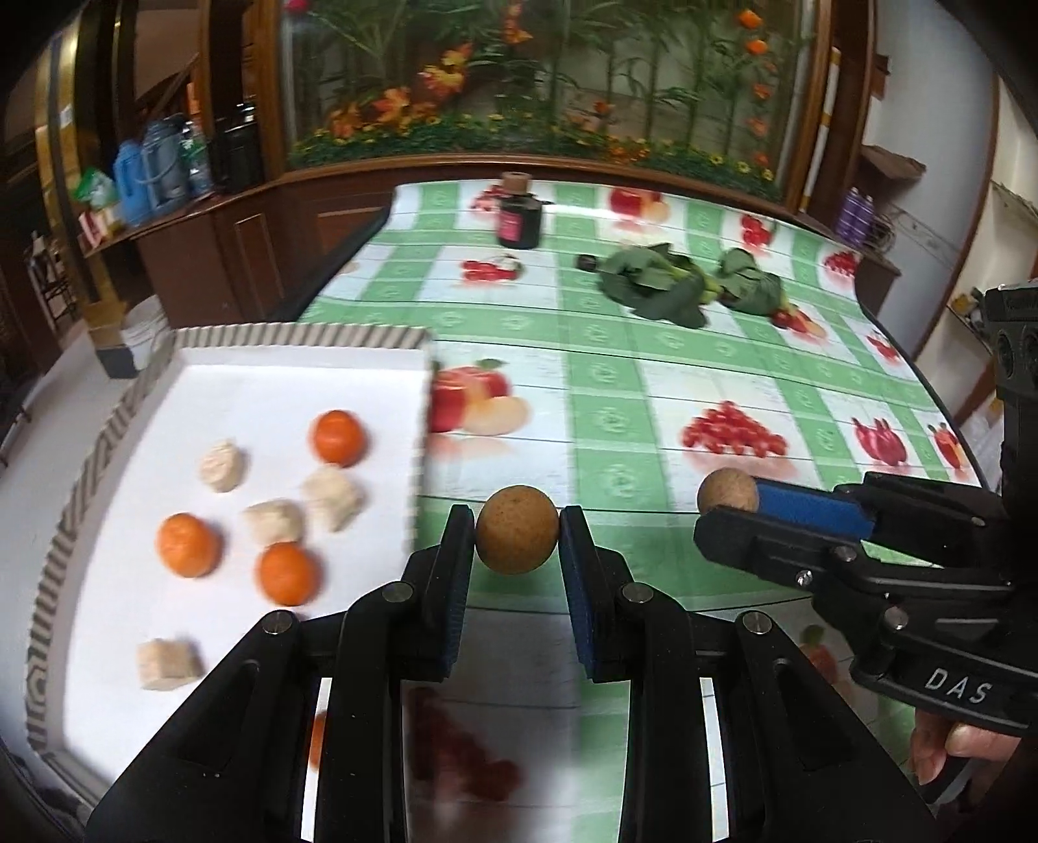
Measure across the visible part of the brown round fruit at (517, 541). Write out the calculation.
Actual size ≈ 2.7 cm
Opposite edges: (517, 486), (517, 573)
Apparent size = 573 − 486 = 87 px
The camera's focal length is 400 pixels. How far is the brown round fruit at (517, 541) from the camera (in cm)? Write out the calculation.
Distance from the camera = focal length × actual size ÷ apparent size = 400 × 2.7 ÷ 87 = 12.4 cm
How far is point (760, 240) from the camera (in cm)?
49.1
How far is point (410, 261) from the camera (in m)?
0.418
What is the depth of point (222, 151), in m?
0.791
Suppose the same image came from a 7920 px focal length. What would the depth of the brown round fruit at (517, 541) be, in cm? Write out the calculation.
Distance from the camera = focal length × actual size ÷ apparent size = 7920 × 2.7 ÷ 87 = 245.8 cm
